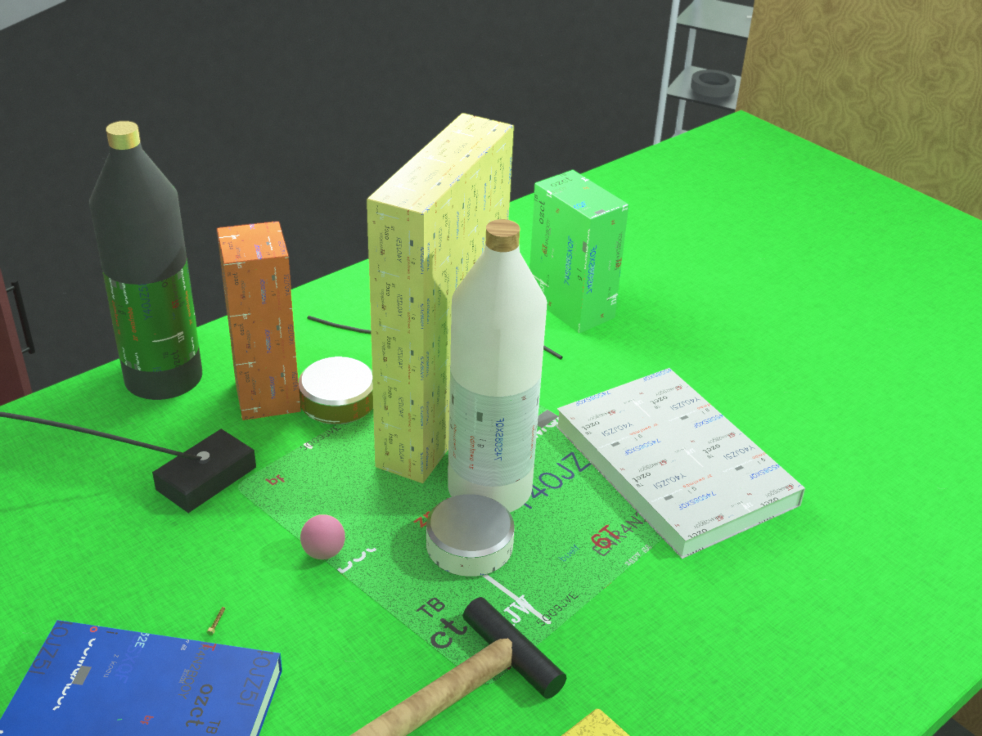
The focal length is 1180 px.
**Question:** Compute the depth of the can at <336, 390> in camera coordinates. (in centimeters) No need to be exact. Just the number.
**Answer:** 129

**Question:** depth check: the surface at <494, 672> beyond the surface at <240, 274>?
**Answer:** no

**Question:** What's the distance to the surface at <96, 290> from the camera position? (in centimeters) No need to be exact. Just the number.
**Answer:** 310

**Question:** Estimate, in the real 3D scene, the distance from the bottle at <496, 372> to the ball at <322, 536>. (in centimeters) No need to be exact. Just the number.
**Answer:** 23

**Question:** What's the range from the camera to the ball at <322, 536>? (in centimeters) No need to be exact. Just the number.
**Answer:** 111

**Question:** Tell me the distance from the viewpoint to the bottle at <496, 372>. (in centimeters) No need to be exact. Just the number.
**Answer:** 109

